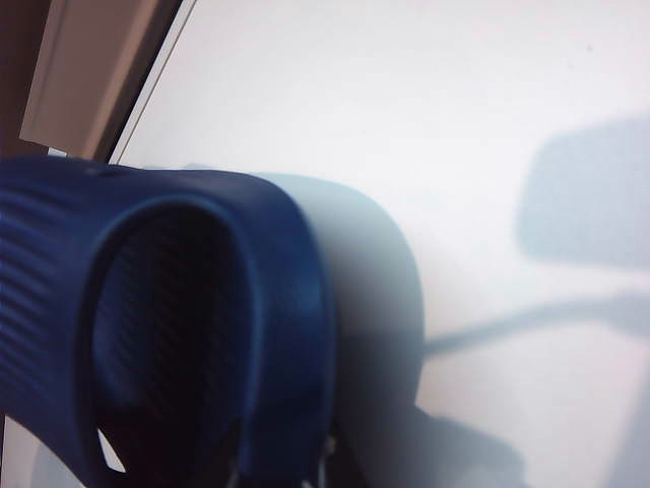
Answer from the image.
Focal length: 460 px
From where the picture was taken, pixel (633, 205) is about 3 in away.
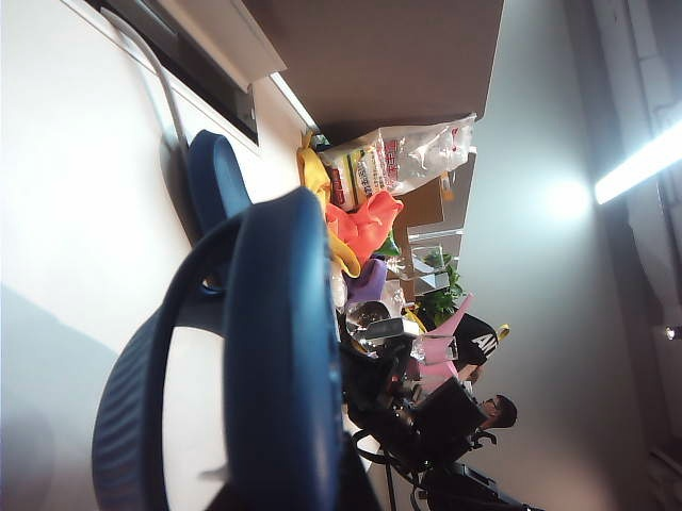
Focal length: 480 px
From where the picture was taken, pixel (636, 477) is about 164 in away.
